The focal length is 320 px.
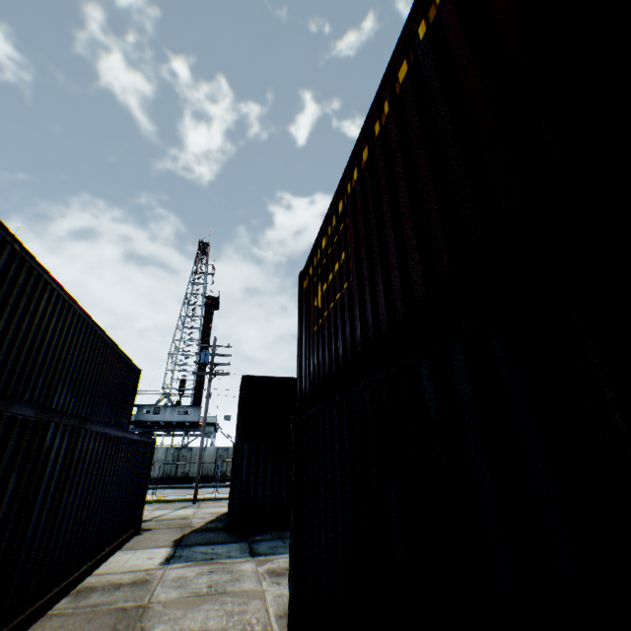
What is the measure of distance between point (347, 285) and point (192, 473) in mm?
35261

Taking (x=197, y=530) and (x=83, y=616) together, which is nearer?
(x=83, y=616)

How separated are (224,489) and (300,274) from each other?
2737cm

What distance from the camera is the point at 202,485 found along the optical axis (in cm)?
2953

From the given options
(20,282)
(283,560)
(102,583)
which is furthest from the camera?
(283,560)

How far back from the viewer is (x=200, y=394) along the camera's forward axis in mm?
43531

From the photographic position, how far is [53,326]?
7.23m

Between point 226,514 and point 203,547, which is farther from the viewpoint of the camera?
point 226,514

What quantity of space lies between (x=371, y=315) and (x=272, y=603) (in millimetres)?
5566

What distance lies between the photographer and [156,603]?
5.45 m

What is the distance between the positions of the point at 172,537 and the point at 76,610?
527 cm

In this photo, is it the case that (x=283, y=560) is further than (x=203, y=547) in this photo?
No

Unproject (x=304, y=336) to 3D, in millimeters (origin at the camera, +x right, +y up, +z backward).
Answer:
(-221, -413, -6152)

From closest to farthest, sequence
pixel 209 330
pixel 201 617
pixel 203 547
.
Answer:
pixel 201 617
pixel 203 547
pixel 209 330

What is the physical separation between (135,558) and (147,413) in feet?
106

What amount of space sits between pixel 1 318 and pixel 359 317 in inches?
254

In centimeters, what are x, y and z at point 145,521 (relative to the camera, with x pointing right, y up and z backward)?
(-689, -833, -1279)

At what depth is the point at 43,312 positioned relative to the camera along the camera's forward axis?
6852 mm

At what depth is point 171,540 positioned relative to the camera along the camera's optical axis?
9648 millimetres

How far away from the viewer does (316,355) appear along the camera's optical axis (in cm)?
506

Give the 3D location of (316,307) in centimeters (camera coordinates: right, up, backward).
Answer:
(3, 14, -539)

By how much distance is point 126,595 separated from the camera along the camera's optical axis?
19.1 ft

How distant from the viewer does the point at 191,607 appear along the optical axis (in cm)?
529
